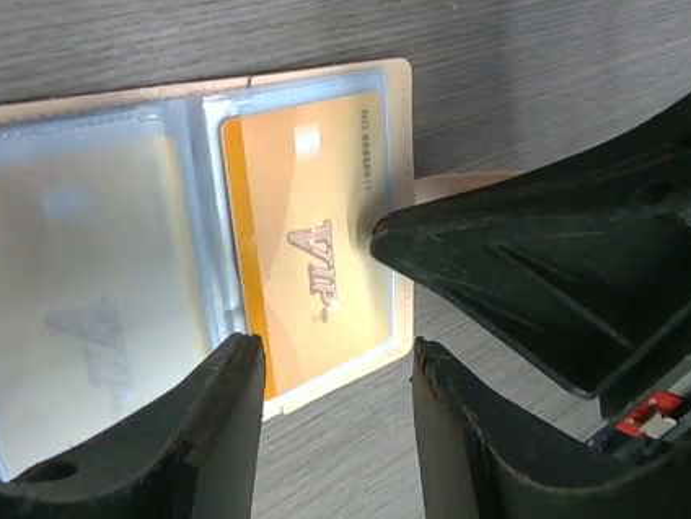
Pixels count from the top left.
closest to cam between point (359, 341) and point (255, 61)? point (255, 61)
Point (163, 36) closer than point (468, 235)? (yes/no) yes
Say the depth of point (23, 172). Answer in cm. 14.1 cm
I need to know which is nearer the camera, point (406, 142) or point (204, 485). point (204, 485)
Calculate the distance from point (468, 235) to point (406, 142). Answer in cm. 4.3 cm
